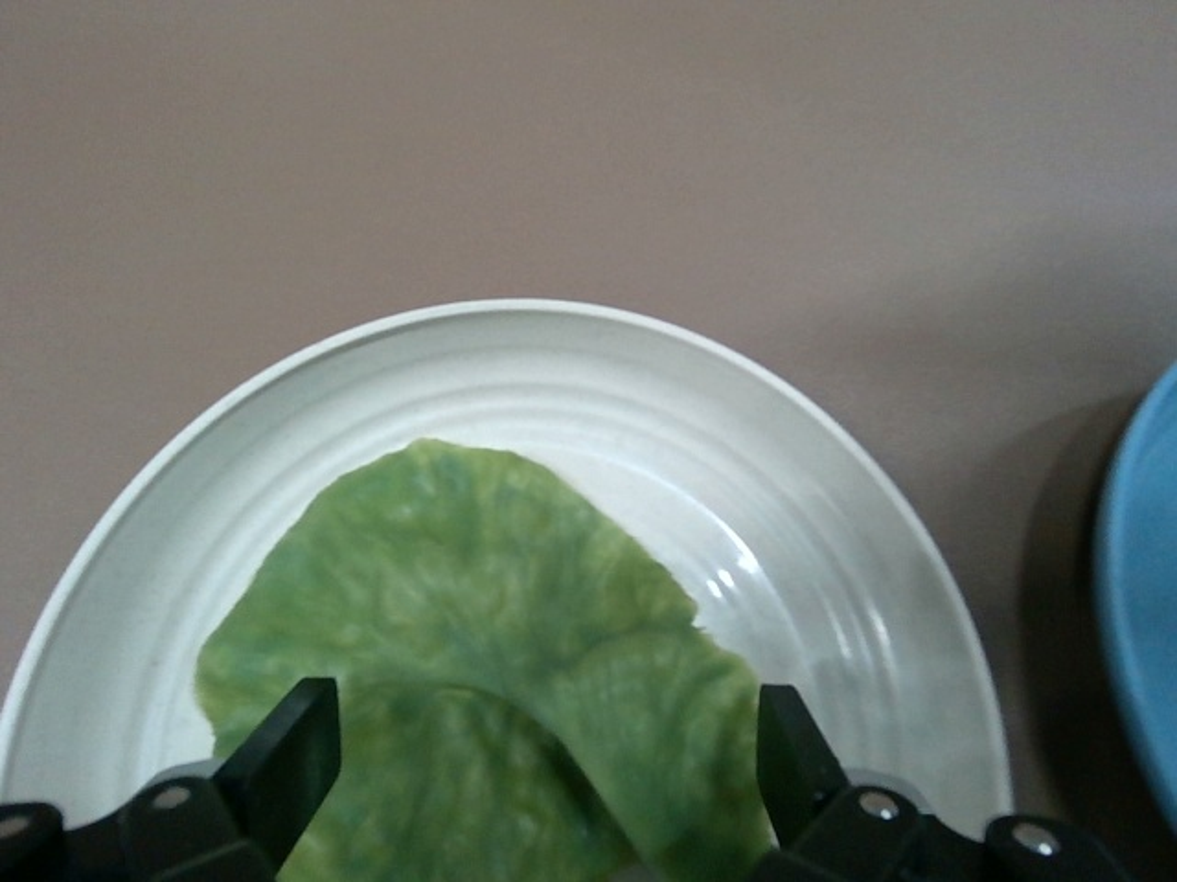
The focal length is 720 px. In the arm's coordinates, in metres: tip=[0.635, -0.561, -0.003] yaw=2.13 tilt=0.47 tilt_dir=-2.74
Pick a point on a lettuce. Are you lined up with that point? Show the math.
Lettuce: at (479, 645)
Spot straight below the gripper: (549, 718)
Gap right in the picture: about -0.016 m
Gap up in the picture: about 0.016 m
Picture right, in the arm's axes = (cos(yaw), sin(yaw)) = (cos(2.13), sin(2.13)) = (-0.531, 0.848)
Picture up, in the arm's axes = (-sin(yaw), cos(yaw)) = (-0.848, -0.531)
Move = gap right * picture right + gap up * picture up = -0.016 * (-0.531, 0.848) + 0.016 * (-0.848, -0.531) = (-0.005, -0.022) m
Goal = tip + move = (0.635, -0.561) + (-0.005, -0.022) = (0.630, -0.583) m
Length of the move = sqrt((-0.005)^2 + (-0.022)^2) = 0.023 m
Lined up (within 0.02 m)? 0.023 >= 0.02, so no
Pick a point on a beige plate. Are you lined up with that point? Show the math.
Beige plate: at (552, 384)
Spot straight below the gripper: (549, 718)
Gap right in the picture: about 0.000 m
Gap up in the picture: about 0.081 m
Picture right, in the arm's axes = (cos(yaw), sin(yaw)) = (cos(2.13), sin(2.13)) = (-0.531, 0.848)
Picture up, in the arm's axes = (-sin(yaw), cos(yaw)) = (-0.848, -0.531)
Move = gap right * picture right + gap up * picture up = 0.000 * (-0.531, 0.848) + 0.081 * (-0.848, -0.531) = (-0.069, -0.043) m
Goal = tip + move = (0.635, -0.561) + (-0.069, -0.043) = (0.566, -0.604) m
Length of the move = sqrt((-0.069)^2 + (-0.043)^2) = 0.081 m
Lined up (within 0.02 m)? 0.081 >= 0.02, so no
